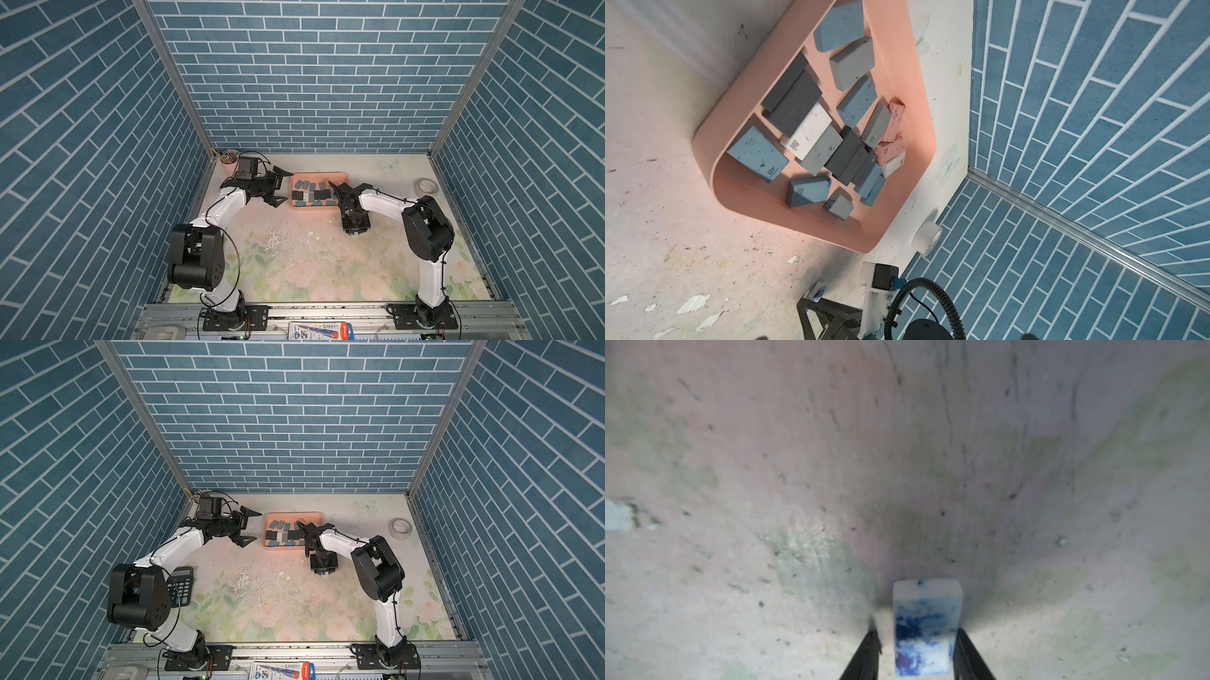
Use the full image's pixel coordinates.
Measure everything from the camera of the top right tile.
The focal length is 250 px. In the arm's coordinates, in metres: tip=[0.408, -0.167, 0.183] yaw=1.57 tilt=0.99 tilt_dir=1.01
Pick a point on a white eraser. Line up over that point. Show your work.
White eraser: pixel (808, 132)
Spot straight below the gripper: (701, 163)
Offset right in the image ≈ 0.075 m
Offset up in the image ≈ -0.033 m (measured in the arm's xy plane; from this camera angle, the point appears above the landing spot)
Image right, in the arm's axes = (cos(yaw), sin(yaw)) = (cos(1.57), sin(1.57)) = (0.001, 1.000)
Image up, in the arm's axes = (-sin(yaw), cos(yaw)) = (-1.000, 0.001)
Move = offset right × image right + offset up × image up = 0.075 × (0.001, 1.000) + (-0.033) × (-1.000, 0.001) = (0.033, 0.075) m
New position = tip + move = (0.408, -0.167) + (0.033, 0.075) = (0.441, -0.092) m
Distance to move = √(0.033² + 0.075²) = 0.082 m
Lined up before moving (within 0.02 m)? 0.082 ≥ 0.02, so no
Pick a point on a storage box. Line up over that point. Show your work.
Storage box: pixel (908, 85)
Spot straight below the gripper: (701, 163)
Offset right in the image ≈ 0.201 m
Offset up in the image ≈ -0.047 m (measured in the arm's xy plane; from this camera angle, the point appears above the landing spot)
Image right, in the arm's axes = (cos(yaw), sin(yaw)) = (cos(1.57), sin(1.57)) = (0.001, 1.000)
Image up, in the arm's axes = (-sin(yaw), cos(yaw)) = (-1.000, 0.001)
Move = offset right × image right + offset up × image up = 0.201 × (0.001, 1.000) + (-0.047) × (-1.000, 0.001) = (0.047, 0.201) m
New position = tip + move = (0.408, -0.167) + (0.047, 0.201) = (0.455, 0.034) m
Distance to move = √(0.047² + 0.201²) = 0.206 m
Lined up before moving (within 0.02 m)? 0.206 ≥ 0.02, so no
